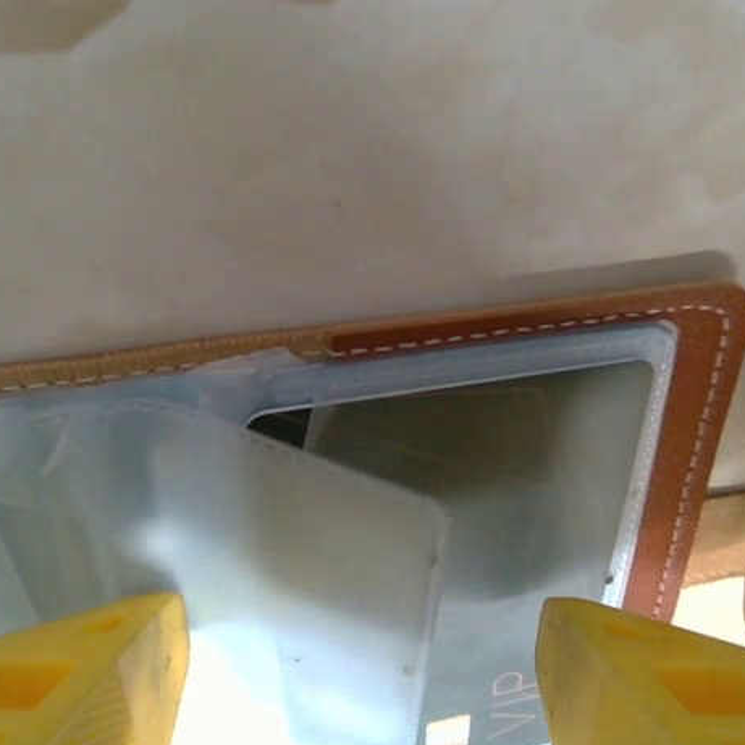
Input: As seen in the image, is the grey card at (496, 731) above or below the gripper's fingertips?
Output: Below
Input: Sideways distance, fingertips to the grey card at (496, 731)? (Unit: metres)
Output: Right by 0.025m
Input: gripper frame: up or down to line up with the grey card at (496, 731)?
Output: Down
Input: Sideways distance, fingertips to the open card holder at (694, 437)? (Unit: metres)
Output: Right by 0.050m
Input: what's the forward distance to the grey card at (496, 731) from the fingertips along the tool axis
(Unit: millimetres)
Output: 9mm
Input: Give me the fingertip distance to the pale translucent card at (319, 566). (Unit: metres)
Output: 0.012m
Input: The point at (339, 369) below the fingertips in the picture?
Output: No
